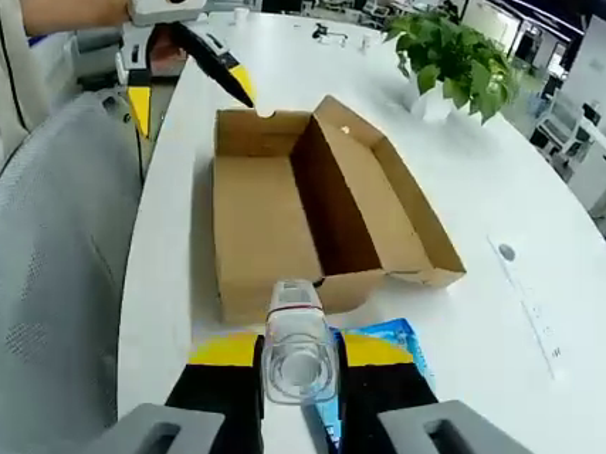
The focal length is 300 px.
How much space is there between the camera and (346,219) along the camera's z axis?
346 mm

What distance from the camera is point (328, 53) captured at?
3.209ft

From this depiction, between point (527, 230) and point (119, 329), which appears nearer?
point (119, 329)

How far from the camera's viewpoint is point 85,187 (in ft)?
1.001

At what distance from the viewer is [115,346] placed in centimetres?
28.8

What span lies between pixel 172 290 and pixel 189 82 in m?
0.560

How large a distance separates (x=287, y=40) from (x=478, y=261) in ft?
3.443

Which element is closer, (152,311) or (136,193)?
(152,311)

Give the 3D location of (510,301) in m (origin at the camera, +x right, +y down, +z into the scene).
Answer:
(0.328, 0.125, 0.383)

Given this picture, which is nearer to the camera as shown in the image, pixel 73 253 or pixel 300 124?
pixel 73 253

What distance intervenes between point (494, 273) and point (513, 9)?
646.7 centimetres

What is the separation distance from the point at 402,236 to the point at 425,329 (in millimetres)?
127

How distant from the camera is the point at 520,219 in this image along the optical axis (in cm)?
52.6

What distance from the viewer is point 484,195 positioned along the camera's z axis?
1.815 ft

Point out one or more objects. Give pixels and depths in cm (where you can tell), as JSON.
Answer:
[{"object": "grey mesh chair", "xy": [44, 295]}, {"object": "potted plant", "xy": [456, 54], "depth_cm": 53.7}, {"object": "blue pack", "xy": [405, 329], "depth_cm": 29.1}, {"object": "brown cardboard shoe box", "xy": [371, 203]}]

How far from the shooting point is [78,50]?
1.399m

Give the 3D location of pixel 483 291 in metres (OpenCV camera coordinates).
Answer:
(0.273, 0.103, 0.389)

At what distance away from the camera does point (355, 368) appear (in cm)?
8.5
